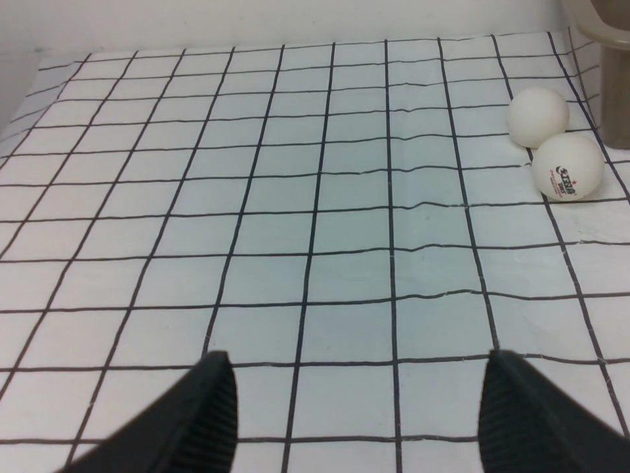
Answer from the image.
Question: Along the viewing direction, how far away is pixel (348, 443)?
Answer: Relative to the camera, pixel (348, 443) sits at a depth of 24.0cm.

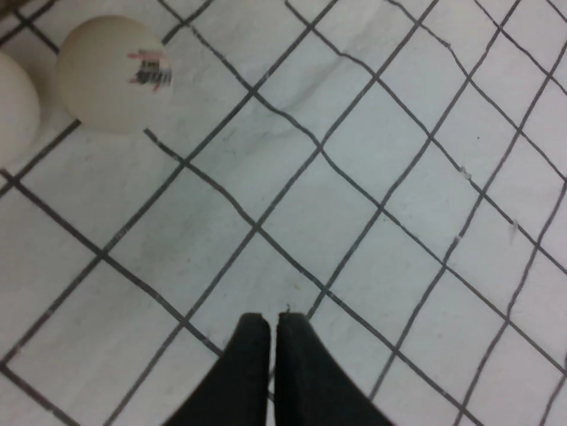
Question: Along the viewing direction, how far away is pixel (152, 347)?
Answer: Relative to the camera, pixel (152, 347) sits at a depth of 19.0cm.

